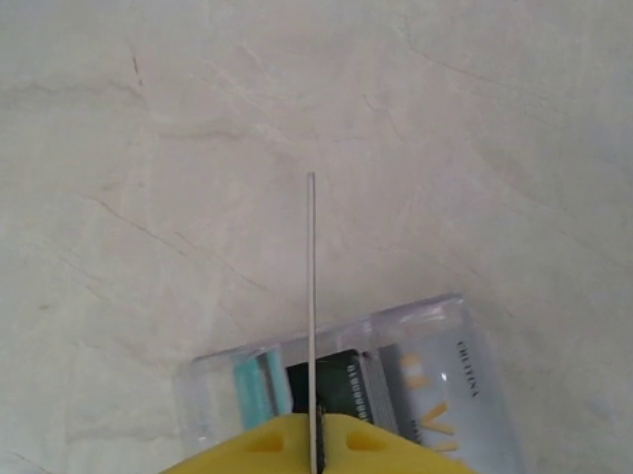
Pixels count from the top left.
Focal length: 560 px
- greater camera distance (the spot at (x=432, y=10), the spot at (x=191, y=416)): the spot at (x=432, y=10)
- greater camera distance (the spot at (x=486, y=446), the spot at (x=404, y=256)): the spot at (x=404, y=256)
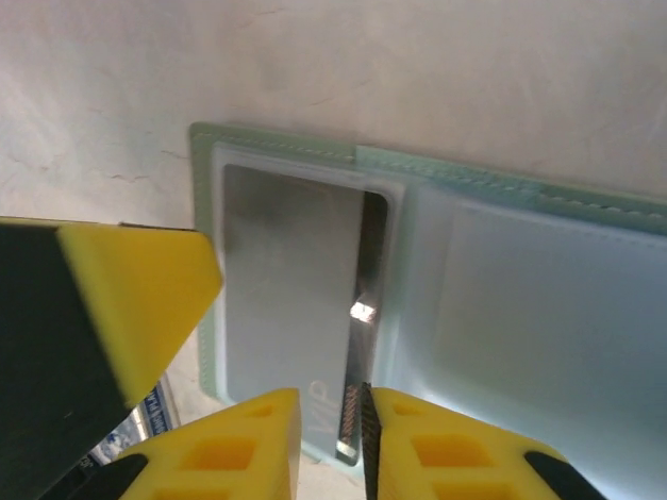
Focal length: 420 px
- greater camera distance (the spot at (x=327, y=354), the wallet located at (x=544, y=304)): the spot at (x=327, y=354)
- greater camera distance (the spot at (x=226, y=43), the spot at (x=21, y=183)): the spot at (x=21, y=183)
